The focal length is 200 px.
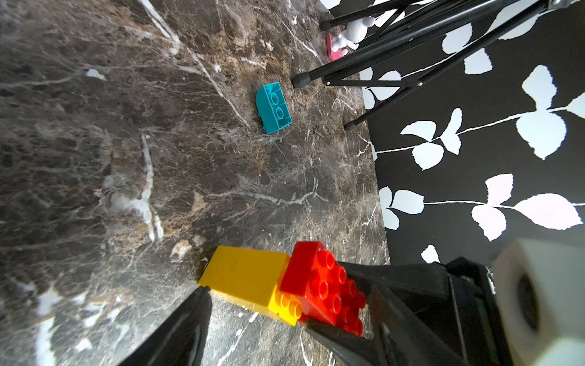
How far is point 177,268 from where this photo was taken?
0.15 meters

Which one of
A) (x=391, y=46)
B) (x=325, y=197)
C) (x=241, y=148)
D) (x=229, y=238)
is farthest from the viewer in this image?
(x=325, y=197)

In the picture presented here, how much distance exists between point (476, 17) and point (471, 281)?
0.31 m

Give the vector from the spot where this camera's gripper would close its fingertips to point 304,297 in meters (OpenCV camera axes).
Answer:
(0.009, 0.009, 0.014)

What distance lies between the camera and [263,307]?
120 mm

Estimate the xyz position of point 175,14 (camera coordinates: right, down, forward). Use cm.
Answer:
(-9.6, -13.1, 17.6)

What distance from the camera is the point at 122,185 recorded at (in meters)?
0.13

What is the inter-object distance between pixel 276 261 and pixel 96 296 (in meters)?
0.10

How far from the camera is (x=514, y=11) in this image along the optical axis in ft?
1.63

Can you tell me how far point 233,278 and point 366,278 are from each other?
9.1 centimetres

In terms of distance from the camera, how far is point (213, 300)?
0.17 m

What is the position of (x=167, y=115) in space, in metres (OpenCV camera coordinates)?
(-0.094, -0.046, 0.160)

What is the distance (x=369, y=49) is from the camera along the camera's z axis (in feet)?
0.92

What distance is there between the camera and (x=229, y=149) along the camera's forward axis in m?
0.20

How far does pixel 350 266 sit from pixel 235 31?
25.2cm

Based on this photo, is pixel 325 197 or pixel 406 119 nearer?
pixel 325 197

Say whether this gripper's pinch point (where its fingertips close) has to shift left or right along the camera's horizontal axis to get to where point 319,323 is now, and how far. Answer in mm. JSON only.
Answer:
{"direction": "right", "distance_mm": 20}

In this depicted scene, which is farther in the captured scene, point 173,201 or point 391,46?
point 391,46

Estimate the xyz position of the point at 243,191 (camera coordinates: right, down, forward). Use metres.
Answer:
(-0.045, 0.013, 0.212)

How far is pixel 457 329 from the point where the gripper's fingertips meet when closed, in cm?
9.8

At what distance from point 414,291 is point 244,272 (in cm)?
11.0

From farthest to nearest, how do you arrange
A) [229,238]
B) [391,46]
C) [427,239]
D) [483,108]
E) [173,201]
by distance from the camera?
[427,239], [483,108], [391,46], [229,238], [173,201]

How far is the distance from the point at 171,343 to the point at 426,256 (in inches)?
31.39

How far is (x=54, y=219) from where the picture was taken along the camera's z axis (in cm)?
10.7

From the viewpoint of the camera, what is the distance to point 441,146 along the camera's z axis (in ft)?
2.00

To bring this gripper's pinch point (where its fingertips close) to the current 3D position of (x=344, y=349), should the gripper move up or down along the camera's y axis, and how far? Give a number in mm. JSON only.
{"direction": "down", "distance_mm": 40}

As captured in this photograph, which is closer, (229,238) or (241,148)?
(229,238)
